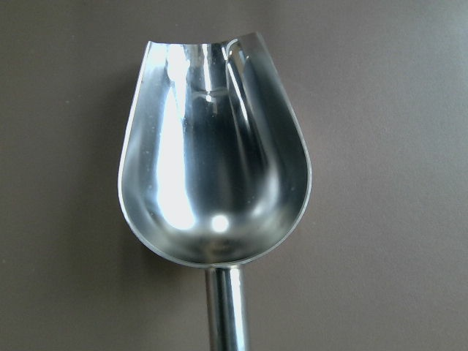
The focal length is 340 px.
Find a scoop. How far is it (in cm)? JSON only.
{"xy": [215, 171], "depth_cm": 18.1}
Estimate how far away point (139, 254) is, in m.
0.203
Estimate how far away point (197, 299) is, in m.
0.198
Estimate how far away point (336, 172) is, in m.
0.210
